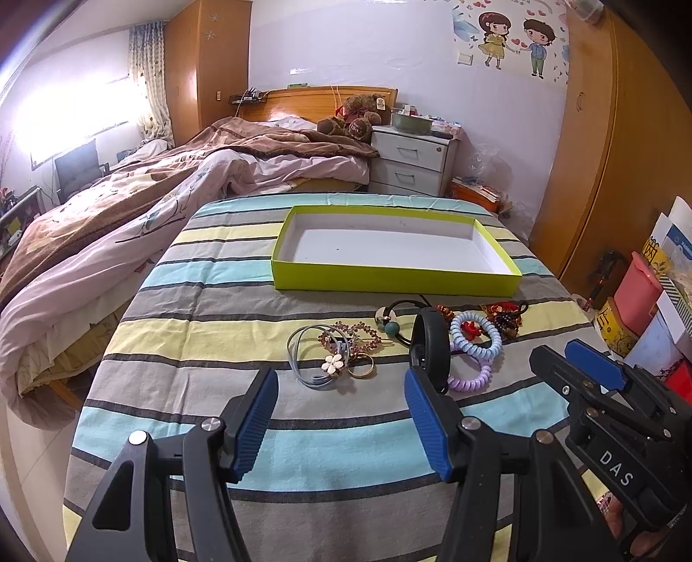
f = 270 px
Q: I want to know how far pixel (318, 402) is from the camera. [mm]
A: 180
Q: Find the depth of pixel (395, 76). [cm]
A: 126.0
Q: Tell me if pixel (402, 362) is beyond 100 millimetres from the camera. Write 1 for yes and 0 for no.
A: 1
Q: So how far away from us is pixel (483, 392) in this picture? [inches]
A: 7.3
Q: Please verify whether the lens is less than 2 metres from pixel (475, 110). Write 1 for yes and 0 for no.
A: 1
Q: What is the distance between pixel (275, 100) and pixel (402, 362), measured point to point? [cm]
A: 231.4
